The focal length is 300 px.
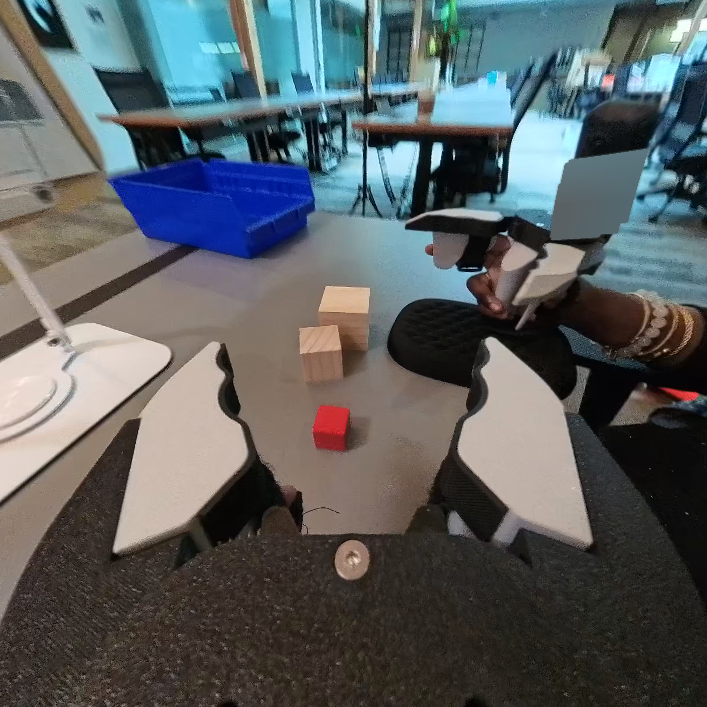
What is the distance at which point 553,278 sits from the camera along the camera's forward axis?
0.654 ft

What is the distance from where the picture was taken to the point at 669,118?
2528mm

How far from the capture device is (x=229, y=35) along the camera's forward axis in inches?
179.91

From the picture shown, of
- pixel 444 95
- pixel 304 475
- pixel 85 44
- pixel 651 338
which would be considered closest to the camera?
pixel 304 475

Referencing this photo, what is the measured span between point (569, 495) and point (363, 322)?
0.251 meters

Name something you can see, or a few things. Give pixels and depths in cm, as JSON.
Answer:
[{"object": "red cube", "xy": [331, 427], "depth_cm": 22.8}, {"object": "blue bin", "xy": [214, 206], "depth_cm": 45.2}]

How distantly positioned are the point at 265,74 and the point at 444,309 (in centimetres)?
662.1

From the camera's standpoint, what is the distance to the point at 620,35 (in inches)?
181.29

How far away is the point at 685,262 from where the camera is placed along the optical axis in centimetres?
194.7

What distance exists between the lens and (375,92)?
12.311 ft

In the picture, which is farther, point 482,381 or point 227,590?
point 482,381

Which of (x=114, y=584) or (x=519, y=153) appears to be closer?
(x=114, y=584)

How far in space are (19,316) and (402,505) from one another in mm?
525

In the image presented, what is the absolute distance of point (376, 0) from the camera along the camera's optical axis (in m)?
4.805

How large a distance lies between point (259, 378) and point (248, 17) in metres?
4.922

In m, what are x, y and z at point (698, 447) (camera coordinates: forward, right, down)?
(0.243, 0.282, 0.077)

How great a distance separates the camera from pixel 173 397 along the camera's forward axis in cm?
9.1

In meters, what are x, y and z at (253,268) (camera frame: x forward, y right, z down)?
(0.477, -0.161, -0.136)
